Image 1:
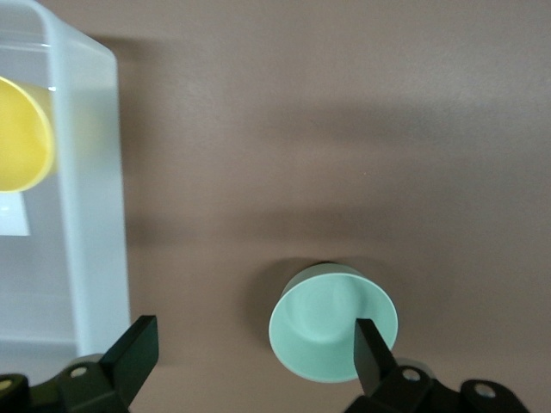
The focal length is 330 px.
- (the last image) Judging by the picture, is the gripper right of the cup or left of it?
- right
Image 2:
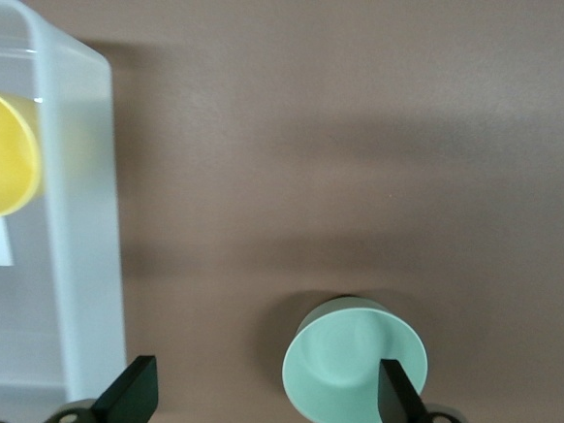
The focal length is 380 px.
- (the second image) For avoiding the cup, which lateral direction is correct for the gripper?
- right
